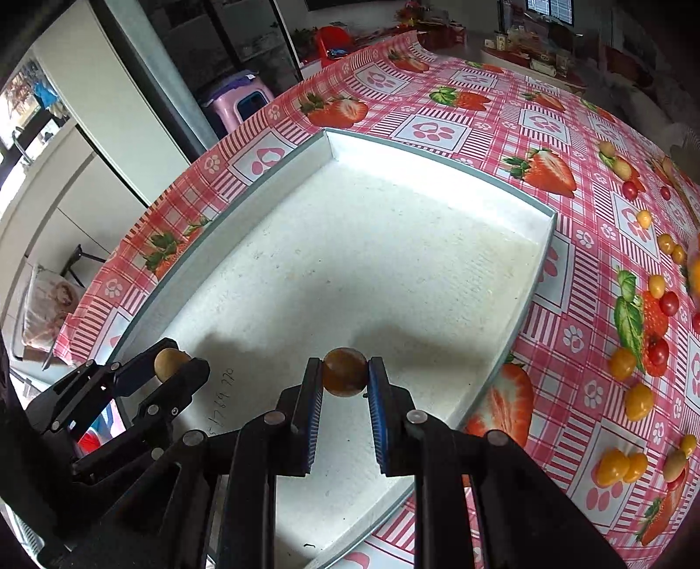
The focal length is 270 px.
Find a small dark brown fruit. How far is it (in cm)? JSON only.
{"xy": [345, 370], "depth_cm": 11.2}
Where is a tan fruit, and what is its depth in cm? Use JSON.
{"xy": [168, 363], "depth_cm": 13.7}
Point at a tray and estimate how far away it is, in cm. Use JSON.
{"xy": [393, 248], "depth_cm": 17.8}
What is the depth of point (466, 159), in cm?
21.1
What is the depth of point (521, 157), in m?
0.202
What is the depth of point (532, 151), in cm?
20.2
